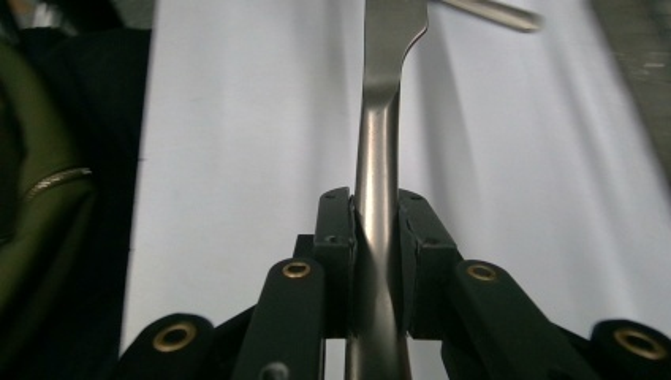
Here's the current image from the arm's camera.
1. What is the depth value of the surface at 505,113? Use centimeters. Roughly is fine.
Approximately 18 cm.
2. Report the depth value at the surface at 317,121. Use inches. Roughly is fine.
Approximately 7 in.
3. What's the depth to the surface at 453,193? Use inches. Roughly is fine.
Approximately 7 in.
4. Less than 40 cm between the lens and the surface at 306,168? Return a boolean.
True
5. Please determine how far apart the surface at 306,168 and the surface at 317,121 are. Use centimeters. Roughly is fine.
Approximately 3 cm.
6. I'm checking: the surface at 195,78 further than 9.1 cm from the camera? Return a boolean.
True
